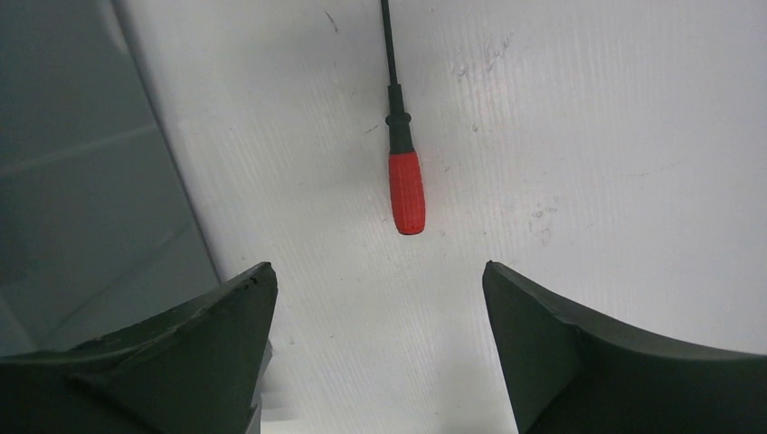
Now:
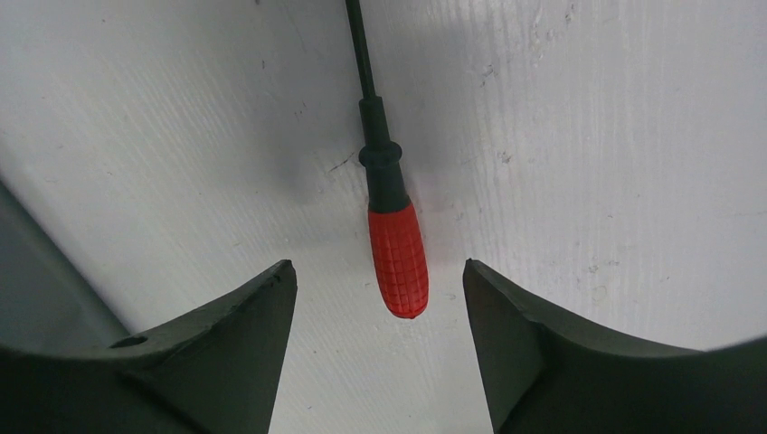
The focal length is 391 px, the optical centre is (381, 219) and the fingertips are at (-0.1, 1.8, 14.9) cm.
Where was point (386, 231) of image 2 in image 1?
[399, 166]
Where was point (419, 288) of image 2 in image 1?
[419, 211]
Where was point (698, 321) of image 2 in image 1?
[619, 262]
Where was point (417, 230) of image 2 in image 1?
[419, 172]
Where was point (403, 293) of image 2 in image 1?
[408, 212]
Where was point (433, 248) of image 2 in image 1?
[430, 191]
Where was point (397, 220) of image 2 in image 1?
[406, 159]
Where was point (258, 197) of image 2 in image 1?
[319, 148]
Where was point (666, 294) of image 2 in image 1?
[593, 237]
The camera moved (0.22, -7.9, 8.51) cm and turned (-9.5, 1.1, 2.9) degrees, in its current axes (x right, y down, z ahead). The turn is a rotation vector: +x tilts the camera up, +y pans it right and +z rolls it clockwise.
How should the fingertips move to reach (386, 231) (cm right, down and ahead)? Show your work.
In image 1: (399, 166)
Lens distortion: small
Without the rotation = (399, 166) rotated by (9.5, -1.1, -2.9) degrees = (388, 97)
Disparity in y = 97 − 231 = -134 px
Pixels from centre = 97 − 219 = -122 px
Depth = (focal length × move down − pixels from centre × move ahead) ÷ disparity = (391 × (-7.9) − (-122) × 8.51) ÷ (-134) = (-3088.9 − (-1038.22)) ÷ (-134) = -2050.68 ÷ (-134) = 15.3 cm
Right of the camera = (x − centre x) × depth ÷ focal length = (386 − 381) × 15.3 ÷ 391 = 0.2 cm
Down from the camera = (y − centre y) × depth ÷ focal length = (231 − 219) × 15.3 ÷ 391 = 0.5 cm
From the fingertips = (right, down, depth) − fingertips = (0.2, 0.5, 15.3) − (-0.1, 1.8, 14.9) = (0.3, -1.3, 0.4) cm
Would closing now pinch that exact spot? maybe
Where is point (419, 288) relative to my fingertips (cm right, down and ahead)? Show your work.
In image 1: (419, 211)
Lens distortion: small
Without the rotation = (419, 211) rotated by (9.5, -1.1, -2.9) degrees = (410, 144)
Disparity in y = 144 − 288 = -144 px
Pixels from centre = 144 − 219 = -75 px
Depth = (focal length × move down − pixels from centre × move ahead) ÷ disparity = (391 × (-7.9) − (-75) × 8.51) ÷ (-144) = (-3088.9 − (-638.25)) ÷ (-144) = -2450.65 ÷ (-144) = 17.0 cm
Right of the camera = (x − centre x) × depth ÷ focal length = (419 − 381) × 17.0 ÷ 391 = 1.7 cm
Down from the camera = (y − centre y) × depth ÷ focal length = (288 − 219) × 17.0 ÷ 391 = 3.0 cm
From the fingertips = (right, down, depth) − fingertips = (1.7, 3.0, 17.0) − (-0.1, 1.8, 14.9) = (1.8, 1.2, 2.1) cm
Would closing now pinch that exact spot? no
